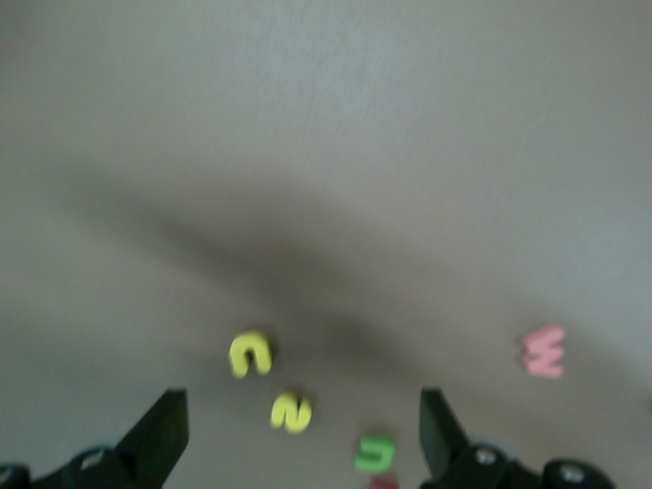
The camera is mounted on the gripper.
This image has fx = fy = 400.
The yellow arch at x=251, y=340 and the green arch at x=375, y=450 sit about 11.5 centimeters from each other.
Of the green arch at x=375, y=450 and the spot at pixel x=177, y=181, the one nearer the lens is the spot at pixel x=177, y=181.
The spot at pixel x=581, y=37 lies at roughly 21.1 centimeters from the camera.
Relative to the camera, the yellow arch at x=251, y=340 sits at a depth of 23.6 centimeters.
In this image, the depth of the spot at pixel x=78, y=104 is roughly 19.8 centimeters.
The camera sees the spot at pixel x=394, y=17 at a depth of 20.1 centimeters.
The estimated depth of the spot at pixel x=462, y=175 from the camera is 22.5 centimeters.
